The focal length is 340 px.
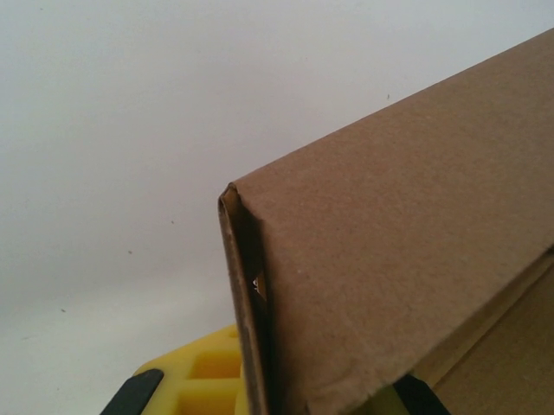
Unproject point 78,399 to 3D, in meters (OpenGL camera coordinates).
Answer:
(-0.105, -0.103, -0.181)

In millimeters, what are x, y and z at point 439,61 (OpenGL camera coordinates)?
(174, 153, -354)

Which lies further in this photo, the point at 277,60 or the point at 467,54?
the point at 467,54

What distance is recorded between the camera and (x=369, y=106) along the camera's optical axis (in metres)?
0.306

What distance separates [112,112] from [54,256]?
105 mm

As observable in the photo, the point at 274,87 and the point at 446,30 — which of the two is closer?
the point at 274,87

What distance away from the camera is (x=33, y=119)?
22.1 cm

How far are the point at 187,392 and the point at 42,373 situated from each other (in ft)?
0.550

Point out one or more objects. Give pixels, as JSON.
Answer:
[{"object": "folded brown panel", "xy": [398, 243]}]

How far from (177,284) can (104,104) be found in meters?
0.138

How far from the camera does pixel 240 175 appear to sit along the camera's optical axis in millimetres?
249

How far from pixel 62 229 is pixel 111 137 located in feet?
0.228

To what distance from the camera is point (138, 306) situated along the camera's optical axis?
0.203m

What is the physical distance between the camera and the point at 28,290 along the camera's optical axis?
190 mm

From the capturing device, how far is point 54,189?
0.693 feet

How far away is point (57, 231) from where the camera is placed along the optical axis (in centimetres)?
20.4

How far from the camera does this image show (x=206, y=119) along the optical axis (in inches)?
10.11

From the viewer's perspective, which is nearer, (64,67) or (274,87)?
(64,67)
